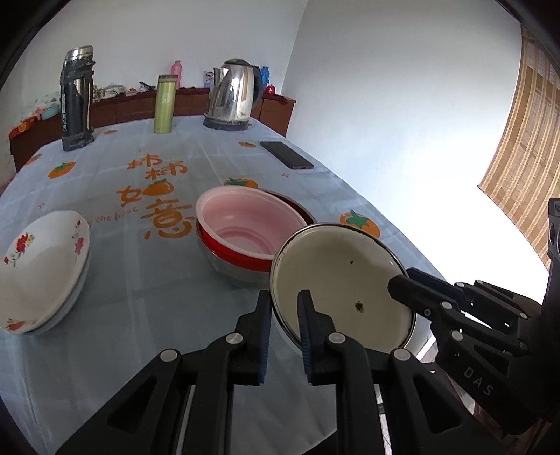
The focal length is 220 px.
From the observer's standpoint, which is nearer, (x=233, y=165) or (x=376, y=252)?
(x=376, y=252)

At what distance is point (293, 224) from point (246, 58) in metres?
2.768

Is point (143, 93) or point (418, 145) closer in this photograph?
point (418, 145)

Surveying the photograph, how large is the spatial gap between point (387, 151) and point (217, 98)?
131.5cm

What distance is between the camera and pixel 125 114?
1.420 m

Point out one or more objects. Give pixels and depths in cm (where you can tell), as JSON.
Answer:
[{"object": "green tumbler", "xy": [165, 104], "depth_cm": 45.3}, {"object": "persimmon-print tablecloth", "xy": [147, 300], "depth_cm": 17.7}, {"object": "cream enamel bowl", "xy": [345, 286], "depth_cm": 15.5}, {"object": "black flask", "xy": [77, 98]}, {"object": "red bowl", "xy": [224, 250], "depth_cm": 16.5}, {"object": "black phone", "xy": [286, 154], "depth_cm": 52.1}]

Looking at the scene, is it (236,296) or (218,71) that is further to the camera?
(218,71)

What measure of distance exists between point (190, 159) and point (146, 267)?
0.959ft

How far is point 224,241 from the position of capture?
0.164 m

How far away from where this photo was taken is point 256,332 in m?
0.084

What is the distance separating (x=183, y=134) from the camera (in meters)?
0.517

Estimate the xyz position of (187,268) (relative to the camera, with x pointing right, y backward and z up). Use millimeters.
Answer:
(-103, -219, -30)

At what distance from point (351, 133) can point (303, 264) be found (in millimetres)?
1864

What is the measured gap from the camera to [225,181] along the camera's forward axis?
370 mm

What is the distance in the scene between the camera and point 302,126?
2.202m

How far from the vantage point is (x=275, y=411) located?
13.6 cm

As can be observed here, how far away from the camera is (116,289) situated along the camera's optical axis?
17.2 cm

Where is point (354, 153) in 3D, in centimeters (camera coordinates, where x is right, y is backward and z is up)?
(62.0, -167.6, 75.9)
